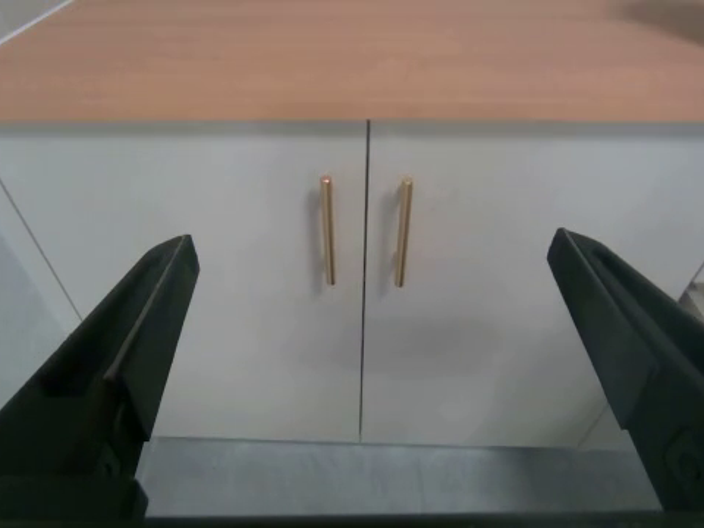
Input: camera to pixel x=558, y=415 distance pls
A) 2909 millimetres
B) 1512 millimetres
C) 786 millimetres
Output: C)
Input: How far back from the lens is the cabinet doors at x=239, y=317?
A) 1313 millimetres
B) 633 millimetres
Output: B)
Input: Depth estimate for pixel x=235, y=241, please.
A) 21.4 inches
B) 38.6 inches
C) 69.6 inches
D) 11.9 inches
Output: A)
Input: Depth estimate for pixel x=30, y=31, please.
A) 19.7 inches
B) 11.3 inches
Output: A)
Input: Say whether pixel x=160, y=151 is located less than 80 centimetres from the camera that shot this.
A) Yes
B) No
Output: A)
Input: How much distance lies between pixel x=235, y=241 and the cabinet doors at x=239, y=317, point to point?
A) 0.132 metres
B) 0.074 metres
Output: A)
